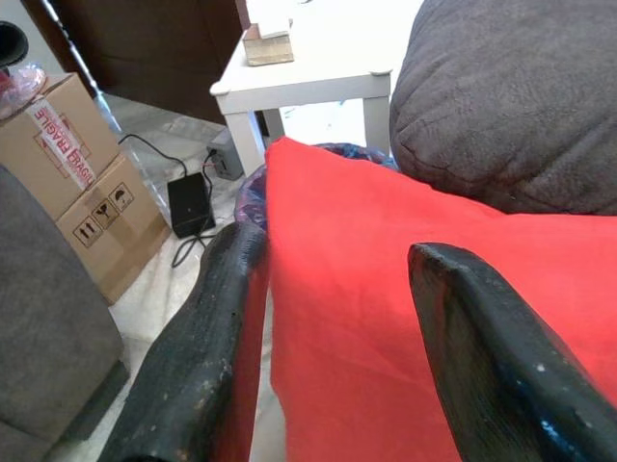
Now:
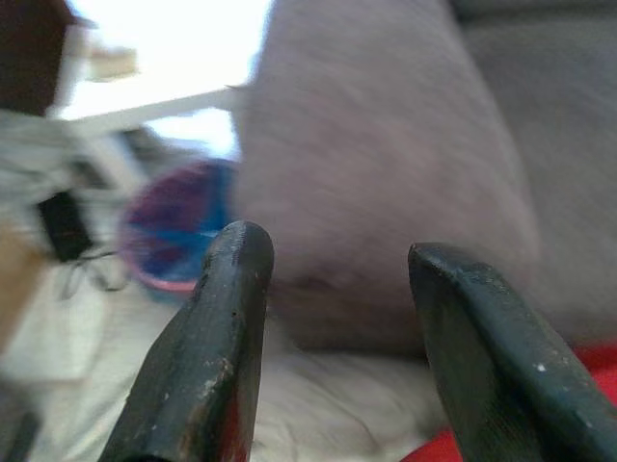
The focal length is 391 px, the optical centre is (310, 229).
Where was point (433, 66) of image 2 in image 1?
out of view
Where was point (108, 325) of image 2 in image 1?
hidden
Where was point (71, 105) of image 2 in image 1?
[221, 81]
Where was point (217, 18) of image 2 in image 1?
[368, 21]
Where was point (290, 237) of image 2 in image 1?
[477, 113]
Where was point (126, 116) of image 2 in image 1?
[268, 95]
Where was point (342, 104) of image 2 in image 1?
out of view
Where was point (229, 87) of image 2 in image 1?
[371, 73]
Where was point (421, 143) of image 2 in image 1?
out of view
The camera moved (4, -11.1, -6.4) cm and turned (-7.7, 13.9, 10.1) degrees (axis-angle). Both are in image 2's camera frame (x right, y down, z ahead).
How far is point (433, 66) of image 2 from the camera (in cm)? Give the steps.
In image 1: out of view, so can't triangulate
Estimated depth ~ 37.8 cm
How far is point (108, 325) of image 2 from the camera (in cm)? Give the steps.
In image 1: hidden, so can't triangulate
Estimated depth ~ 85.2 cm
